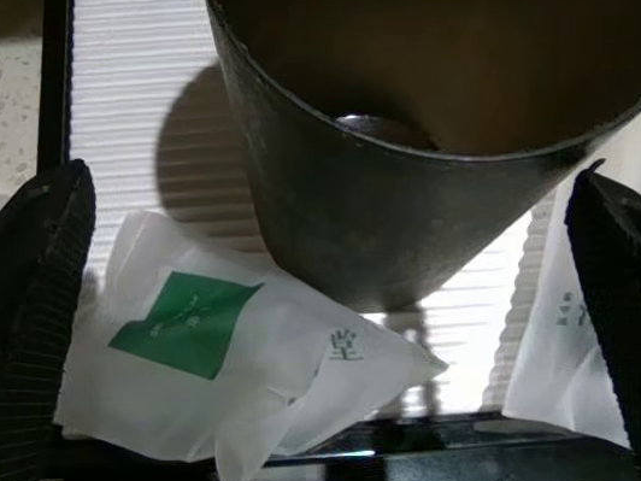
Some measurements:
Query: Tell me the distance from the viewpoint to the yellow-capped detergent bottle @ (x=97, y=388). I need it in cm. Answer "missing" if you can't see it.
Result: missing
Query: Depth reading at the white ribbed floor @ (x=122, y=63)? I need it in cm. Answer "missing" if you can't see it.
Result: About 23.5 centimeters.
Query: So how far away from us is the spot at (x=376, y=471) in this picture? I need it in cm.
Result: The depth is 21.2 centimeters.
